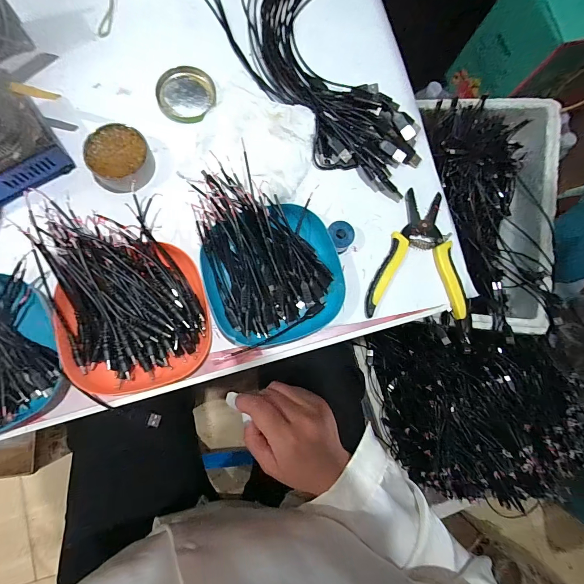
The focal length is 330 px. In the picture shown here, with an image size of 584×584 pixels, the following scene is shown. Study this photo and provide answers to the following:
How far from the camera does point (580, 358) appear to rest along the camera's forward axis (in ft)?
2.302

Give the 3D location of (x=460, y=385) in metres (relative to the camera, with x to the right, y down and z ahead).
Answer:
(0.322, 0.178, 0.630)

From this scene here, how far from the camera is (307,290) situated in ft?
1.160

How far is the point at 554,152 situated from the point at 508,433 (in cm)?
49.7

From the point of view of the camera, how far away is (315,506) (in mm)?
324

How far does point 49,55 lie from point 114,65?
71mm

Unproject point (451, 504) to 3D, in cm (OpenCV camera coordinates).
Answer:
(33.2, 44.2, 68.7)

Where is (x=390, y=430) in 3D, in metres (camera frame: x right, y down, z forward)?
(0.203, 0.286, 0.681)

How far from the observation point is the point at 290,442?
0.968ft

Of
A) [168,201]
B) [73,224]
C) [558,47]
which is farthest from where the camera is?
[558,47]

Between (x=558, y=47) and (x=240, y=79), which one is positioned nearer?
(x=240, y=79)

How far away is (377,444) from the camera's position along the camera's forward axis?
36.9 centimetres

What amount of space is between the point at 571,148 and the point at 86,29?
0.966 m

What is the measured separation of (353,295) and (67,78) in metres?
0.407

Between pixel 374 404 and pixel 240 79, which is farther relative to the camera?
pixel 374 404

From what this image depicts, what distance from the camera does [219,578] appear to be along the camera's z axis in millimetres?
234

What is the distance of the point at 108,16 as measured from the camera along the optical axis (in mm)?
394

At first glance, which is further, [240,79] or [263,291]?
[240,79]

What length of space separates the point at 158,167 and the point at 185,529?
0.361m

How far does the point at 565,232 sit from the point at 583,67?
0.298m

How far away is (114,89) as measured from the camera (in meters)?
0.381

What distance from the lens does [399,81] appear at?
0.416 m

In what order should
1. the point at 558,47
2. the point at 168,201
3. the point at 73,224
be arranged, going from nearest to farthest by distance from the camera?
1. the point at 73,224
2. the point at 168,201
3. the point at 558,47
